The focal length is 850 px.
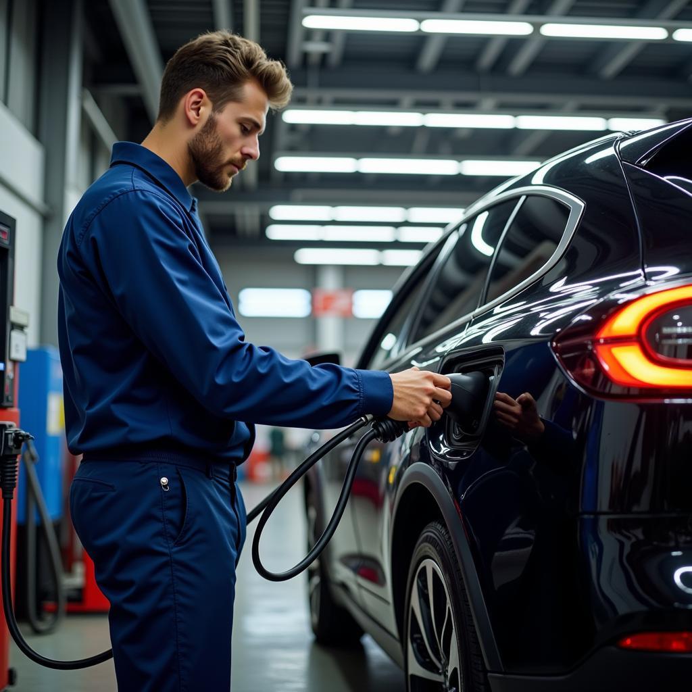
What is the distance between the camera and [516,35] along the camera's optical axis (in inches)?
289

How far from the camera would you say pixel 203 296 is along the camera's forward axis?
161 centimetres

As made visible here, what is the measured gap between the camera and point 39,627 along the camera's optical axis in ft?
15.6

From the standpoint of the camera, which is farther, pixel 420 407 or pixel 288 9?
pixel 288 9

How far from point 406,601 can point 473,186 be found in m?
13.8

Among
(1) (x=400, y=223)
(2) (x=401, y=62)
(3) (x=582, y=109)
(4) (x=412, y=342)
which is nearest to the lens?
(4) (x=412, y=342)

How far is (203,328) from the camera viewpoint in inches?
61.3

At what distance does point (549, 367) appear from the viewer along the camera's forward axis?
5.09 ft

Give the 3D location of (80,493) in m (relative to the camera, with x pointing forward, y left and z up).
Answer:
(1.62, 0.51, -0.28)

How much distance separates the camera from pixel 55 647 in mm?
4332

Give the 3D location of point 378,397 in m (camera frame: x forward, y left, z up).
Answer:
(1.68, -0.06, -0.10)

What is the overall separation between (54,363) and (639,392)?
487cm

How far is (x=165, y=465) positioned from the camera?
160 centimetres

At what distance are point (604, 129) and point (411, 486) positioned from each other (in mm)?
9375

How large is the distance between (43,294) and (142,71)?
2803 millimetres

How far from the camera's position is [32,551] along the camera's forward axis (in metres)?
4.89

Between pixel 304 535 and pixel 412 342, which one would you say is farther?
pixel 304 535

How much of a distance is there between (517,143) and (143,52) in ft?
24.0

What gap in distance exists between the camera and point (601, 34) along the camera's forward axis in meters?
7.43

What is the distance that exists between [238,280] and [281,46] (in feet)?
39.2

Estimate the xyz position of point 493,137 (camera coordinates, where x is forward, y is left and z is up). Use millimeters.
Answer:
(14359, -2489, 3514)

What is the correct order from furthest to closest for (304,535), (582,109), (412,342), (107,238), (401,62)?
1. (582,109)
2. (401,62)
3. (304,535)
4. (412,342)
5. (107,238)

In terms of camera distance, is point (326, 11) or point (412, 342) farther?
point (326, 11)
